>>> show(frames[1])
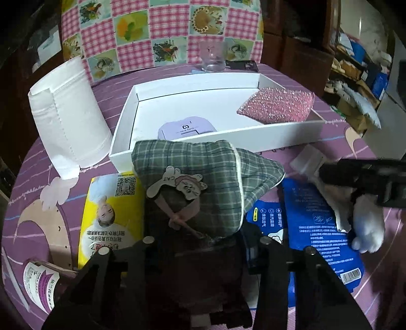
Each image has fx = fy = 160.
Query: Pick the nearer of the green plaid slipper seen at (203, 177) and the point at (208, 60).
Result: The green plaid slipper seen at (203, 177).
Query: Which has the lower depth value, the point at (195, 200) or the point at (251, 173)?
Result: The point at (195, 200).
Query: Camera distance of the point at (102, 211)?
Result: Around 11.1 cm.
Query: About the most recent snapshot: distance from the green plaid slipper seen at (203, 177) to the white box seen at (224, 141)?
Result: Around 3.4 cm.
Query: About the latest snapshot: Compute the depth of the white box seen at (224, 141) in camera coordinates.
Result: Around 11.6 cm.
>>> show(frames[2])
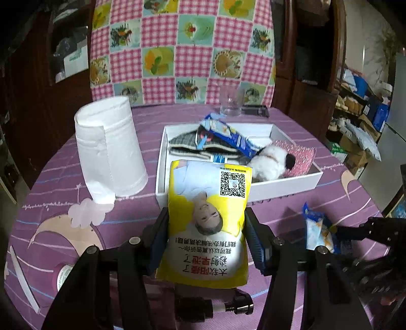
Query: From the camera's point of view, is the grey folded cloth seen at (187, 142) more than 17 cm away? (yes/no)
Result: Yes.
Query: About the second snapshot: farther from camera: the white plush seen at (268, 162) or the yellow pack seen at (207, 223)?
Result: The white plush.
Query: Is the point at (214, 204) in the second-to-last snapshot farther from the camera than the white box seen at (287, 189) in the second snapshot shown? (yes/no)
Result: No.
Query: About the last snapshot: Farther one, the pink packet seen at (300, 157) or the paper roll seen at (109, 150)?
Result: The pink packet.
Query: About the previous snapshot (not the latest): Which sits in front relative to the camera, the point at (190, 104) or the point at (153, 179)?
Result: The point at (153, 179).
